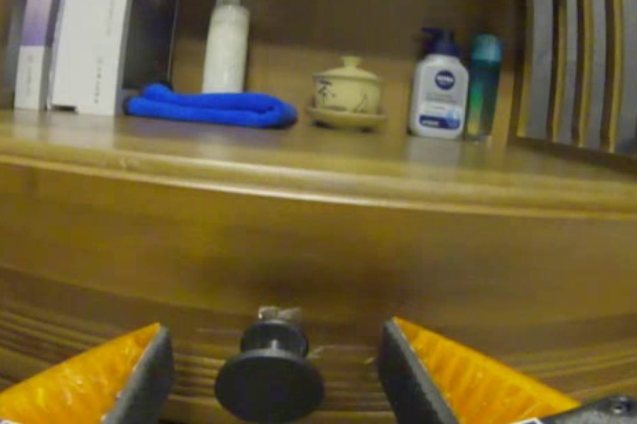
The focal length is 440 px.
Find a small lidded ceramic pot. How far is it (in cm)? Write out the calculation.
Position in the image: (347, 90)
Endpoints: (312, 88), (382, 97)
Size in pixels = √((382 − 312)² + (97 − 88)²) = 71 px
True size ≈ 7.1 cm
Depth = focal length × true size ÷ size in pixels = 440 × 7.1 ÷ 71 = 44.0 cm
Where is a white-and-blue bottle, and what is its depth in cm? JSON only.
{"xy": [439, 87], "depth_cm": 46.2}
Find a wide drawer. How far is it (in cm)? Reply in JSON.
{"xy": [282, 259], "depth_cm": 16.3}
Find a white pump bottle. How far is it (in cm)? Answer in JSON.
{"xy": [227, 32], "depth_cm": 45.4}
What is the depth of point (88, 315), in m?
0.171
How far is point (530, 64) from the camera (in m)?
0.453
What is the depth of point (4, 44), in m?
0.327
